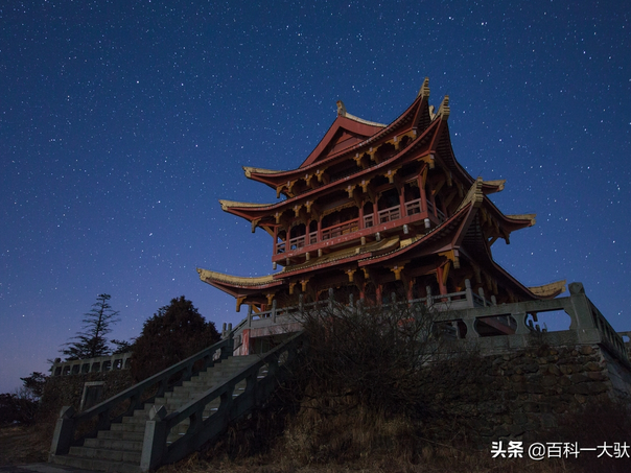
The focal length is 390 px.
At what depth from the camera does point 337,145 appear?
24.6 metres

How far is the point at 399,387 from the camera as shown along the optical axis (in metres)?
7.83

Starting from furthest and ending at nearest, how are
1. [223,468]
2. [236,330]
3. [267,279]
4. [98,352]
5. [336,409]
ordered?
1. [98,352]
2. [267,279]
3. [236,330]
4. [336,409]
5. [223,468]

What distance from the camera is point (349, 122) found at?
24.3m

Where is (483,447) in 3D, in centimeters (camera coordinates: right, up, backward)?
(328, -413, -775)

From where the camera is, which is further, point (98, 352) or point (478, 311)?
point (98, 352)

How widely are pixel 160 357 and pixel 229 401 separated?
744 centimetres

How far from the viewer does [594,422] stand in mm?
6592

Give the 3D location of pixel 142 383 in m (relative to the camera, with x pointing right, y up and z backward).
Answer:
(-4.81, -4.09, -10.88)

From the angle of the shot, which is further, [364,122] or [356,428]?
[364,122]

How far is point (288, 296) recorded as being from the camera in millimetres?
21484

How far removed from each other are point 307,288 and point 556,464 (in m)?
14.4

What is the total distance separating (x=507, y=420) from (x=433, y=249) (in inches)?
348

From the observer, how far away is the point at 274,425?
8803mm

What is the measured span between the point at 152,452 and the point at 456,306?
30.5 feet

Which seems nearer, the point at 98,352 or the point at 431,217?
the point at 431,217

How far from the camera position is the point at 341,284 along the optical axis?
65.0 feet

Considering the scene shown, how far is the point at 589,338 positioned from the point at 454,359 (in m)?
2.65

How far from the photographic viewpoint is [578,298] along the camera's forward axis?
8.52 metres

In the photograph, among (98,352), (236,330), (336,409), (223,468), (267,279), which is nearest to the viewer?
(223,468)

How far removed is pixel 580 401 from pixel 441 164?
1344 centimetres

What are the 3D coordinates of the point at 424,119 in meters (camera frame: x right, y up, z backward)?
(5.66, 6.08, -20.50)

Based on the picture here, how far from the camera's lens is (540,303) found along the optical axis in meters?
8.90
